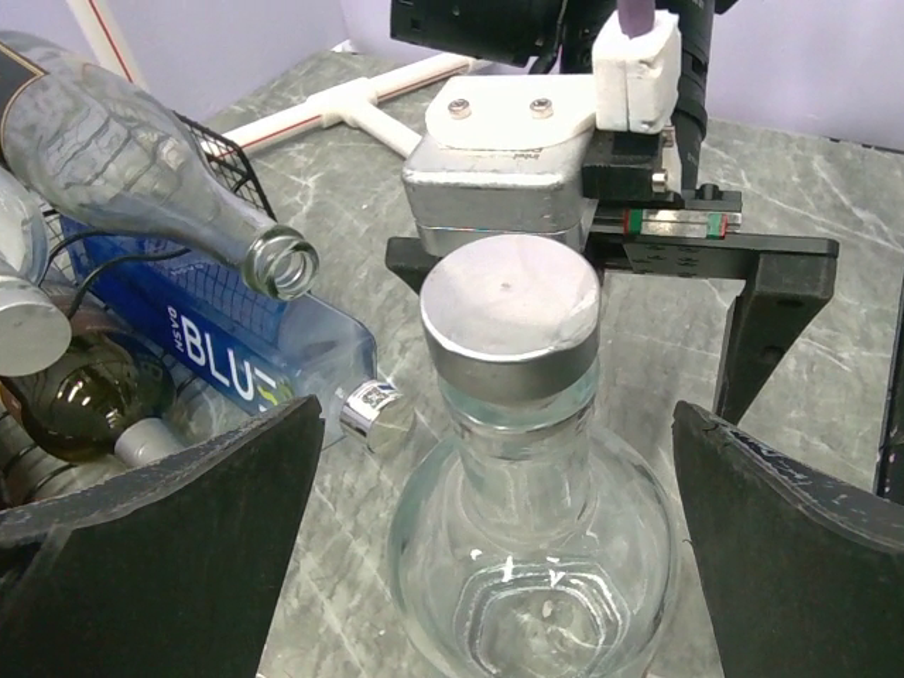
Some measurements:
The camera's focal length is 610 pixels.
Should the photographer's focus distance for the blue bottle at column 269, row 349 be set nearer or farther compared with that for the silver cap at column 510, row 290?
Farther.

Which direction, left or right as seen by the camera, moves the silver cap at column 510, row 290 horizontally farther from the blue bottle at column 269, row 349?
Right.

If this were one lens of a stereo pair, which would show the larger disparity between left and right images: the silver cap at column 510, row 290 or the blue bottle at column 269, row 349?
The silver cap.

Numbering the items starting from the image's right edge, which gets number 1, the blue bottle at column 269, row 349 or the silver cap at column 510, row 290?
The silver cap.

